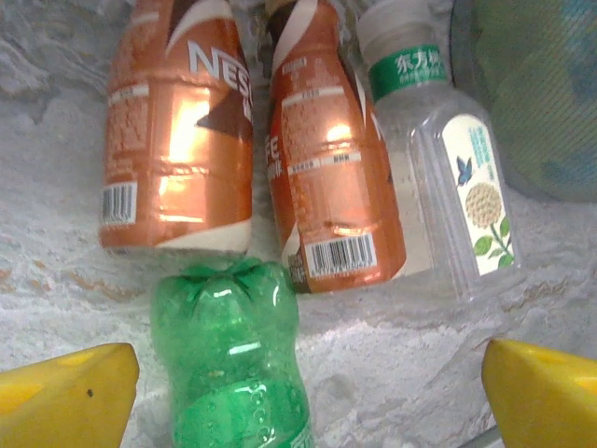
(1) How far off is the surface at [30, 25] from whoever took this picture?
Solution: Approx. 6.3 inches.
(2) Give the depth of the surface at [42, 207] relative to the camera.
Solution: Approx. 6.4 inches.
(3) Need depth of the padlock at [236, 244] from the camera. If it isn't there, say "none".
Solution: none
(4) Give a pixel on the green bottle, and its distance along the optical axis in inches. If it isn't there, say "none".
Solution: [233, 364], 5.6 inches
